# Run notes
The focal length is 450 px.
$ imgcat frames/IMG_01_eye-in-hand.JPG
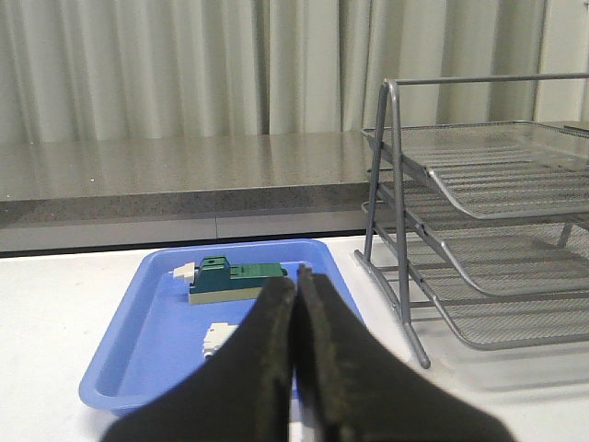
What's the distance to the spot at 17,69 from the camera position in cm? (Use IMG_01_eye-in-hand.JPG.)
115.1

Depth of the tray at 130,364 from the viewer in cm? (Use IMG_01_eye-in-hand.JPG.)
45.1

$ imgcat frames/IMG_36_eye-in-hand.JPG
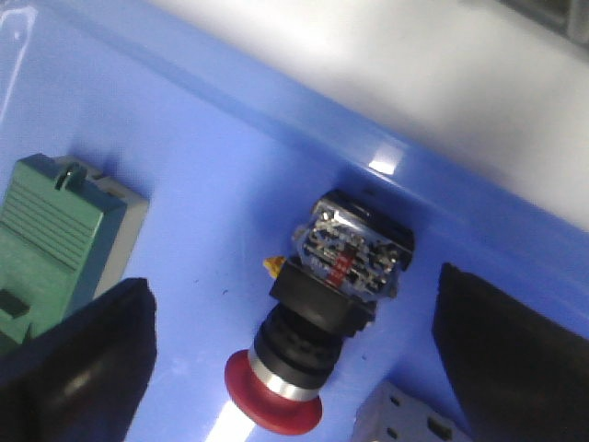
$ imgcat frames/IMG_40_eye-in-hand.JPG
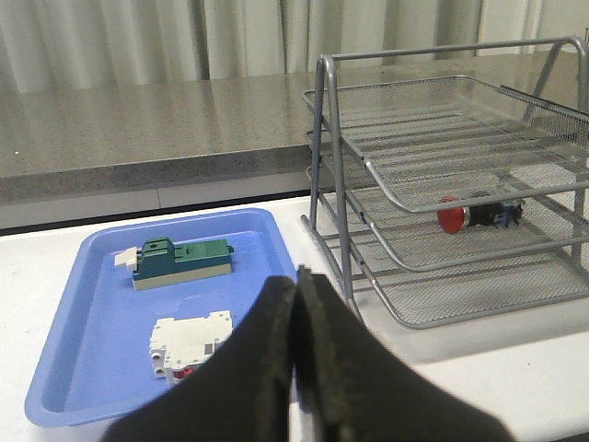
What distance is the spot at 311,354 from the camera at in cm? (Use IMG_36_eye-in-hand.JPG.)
15.5

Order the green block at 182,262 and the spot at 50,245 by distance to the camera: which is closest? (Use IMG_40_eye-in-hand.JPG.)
green block at 182,262

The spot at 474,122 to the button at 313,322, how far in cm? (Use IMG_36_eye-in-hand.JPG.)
8.8

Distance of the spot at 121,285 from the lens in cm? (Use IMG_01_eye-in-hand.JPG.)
62.3

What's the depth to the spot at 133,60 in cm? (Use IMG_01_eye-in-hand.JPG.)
117.3

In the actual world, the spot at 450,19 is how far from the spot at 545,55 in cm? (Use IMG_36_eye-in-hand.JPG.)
3.3

